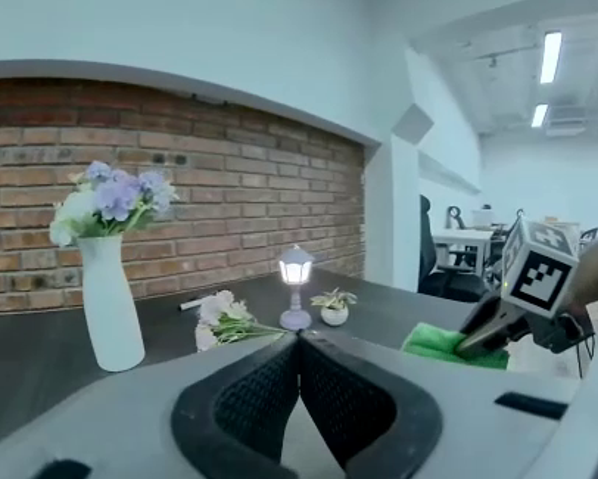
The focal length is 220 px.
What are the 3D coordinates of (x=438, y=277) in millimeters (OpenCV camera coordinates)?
(1035, 297, 1522)

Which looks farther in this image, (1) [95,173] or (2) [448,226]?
(2) [448,226]

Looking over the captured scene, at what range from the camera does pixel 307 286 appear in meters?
0.769

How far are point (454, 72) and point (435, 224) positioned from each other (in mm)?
2117

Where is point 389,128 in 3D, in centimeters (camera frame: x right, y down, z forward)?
(52.4, -62.2, 113.6)

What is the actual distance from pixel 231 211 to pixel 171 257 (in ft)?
0.871

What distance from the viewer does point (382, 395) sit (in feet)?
0.199

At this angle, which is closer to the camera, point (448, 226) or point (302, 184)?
point (302, 184)

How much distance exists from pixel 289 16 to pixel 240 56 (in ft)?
1.246

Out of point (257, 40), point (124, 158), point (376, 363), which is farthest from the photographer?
point (257, 40)

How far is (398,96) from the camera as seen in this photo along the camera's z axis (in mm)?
1055

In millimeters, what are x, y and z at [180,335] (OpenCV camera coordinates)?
(-257, 215, 436)

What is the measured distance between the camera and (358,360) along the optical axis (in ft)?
0.266

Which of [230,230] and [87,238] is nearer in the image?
[87,238]

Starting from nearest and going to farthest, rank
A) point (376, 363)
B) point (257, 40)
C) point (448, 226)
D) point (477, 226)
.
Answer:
point (376, 363)
point (257, 40)
point (448, 226)
point (477, 226)

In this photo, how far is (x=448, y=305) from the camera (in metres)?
0.555

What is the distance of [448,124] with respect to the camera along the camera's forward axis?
2.149 metres

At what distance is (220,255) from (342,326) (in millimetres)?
488

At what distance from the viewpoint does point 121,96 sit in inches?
19.06

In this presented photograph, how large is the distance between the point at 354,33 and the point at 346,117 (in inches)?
23.97

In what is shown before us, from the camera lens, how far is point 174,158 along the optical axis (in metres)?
0.630

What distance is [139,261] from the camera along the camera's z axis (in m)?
0.592

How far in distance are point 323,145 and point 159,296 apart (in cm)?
97.3
